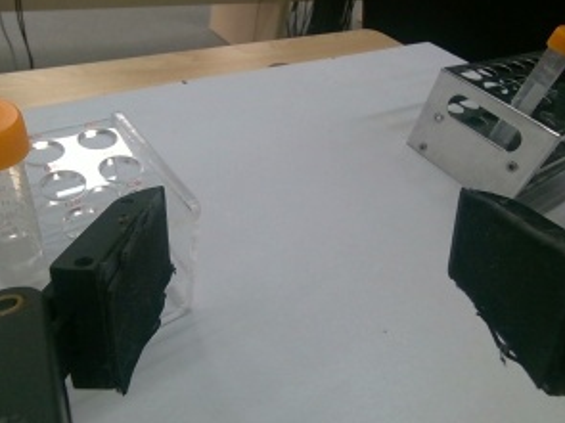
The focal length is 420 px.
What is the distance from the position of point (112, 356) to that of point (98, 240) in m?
0.020

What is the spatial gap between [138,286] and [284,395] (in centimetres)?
13.6

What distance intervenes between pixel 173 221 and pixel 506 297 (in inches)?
4.68

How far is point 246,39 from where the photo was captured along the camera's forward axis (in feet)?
6.276

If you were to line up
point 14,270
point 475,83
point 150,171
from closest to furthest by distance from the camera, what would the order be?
point 14,270 → point 150,171 → point 475,83

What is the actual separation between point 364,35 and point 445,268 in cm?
47.9

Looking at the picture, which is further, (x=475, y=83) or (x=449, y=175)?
(x=449, y=175)

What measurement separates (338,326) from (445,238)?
0.389 feet

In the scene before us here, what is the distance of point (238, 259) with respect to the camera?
0.246 meters

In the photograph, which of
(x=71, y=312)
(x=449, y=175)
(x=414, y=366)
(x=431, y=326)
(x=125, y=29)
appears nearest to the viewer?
(x=71, y=312)

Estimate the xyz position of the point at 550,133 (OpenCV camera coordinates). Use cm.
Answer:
(18.2, -5.4, 28.8)

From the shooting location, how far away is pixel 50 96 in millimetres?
363

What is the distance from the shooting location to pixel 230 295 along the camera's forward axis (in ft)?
0.742

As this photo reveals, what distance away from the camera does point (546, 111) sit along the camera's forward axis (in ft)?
1.007

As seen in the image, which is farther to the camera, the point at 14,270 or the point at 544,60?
the point at 544,60

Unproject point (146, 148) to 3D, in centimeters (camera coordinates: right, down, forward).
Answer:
(-6.2, -2.9, 18.8)

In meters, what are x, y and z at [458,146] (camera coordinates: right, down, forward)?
(0.143, -0.053, 0.342)

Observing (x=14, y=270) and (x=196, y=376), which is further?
(x=196, y=376)

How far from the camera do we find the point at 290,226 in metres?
0.274

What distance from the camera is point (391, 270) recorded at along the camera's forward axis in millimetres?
264

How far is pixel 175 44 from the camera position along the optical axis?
2035mm

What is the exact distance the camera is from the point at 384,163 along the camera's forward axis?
0.351m

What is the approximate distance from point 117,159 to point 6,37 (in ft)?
4.989
